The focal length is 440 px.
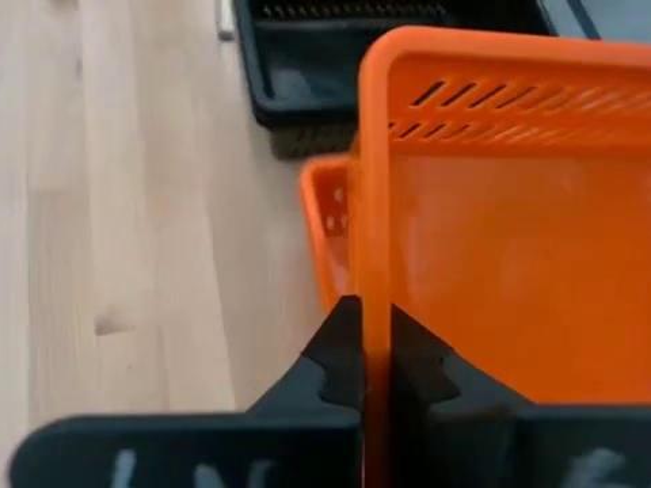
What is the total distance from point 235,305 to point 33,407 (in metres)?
0.158

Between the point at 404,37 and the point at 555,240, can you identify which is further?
the point at 555,240

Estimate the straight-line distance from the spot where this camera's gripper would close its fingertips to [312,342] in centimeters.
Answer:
3.2

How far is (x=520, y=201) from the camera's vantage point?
181mm

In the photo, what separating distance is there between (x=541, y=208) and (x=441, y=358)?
0.441 ft

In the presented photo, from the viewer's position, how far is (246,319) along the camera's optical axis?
355mm

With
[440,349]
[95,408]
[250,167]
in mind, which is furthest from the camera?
[250,167]

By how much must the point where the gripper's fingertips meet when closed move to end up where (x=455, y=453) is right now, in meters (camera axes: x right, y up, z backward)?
(0.006, -0.006, 0.057)

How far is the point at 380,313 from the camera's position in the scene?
85 mm

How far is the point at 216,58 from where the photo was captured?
1.439ft

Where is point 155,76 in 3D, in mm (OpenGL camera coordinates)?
(-163, 161, -418)

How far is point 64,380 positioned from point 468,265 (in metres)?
0.298

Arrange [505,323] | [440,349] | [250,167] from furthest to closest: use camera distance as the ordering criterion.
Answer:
[250,167]
[505,323]
[440,349]

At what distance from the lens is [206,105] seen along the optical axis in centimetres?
41.8

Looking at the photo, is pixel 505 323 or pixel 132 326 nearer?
pixel 505 323

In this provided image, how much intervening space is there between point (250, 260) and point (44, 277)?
6.28 inches

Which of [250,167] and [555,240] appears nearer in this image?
[555,240]

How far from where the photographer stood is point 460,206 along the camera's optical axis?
0.575 ft

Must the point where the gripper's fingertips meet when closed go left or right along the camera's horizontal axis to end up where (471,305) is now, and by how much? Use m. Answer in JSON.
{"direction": "right", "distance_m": 0.049}

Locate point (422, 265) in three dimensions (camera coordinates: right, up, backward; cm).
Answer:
(3.8, -0.8, -17.2)

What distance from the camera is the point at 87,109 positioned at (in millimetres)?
393

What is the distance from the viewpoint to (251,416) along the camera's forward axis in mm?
35

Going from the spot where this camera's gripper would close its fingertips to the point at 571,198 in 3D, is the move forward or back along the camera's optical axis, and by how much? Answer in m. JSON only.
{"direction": "forward", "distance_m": 0.076}

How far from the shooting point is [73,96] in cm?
39.4

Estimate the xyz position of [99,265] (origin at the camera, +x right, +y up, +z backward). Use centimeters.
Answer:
(-18.0, -1.7, -34.8)

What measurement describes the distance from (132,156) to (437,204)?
307 millimetres

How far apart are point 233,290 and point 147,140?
0.160 metres
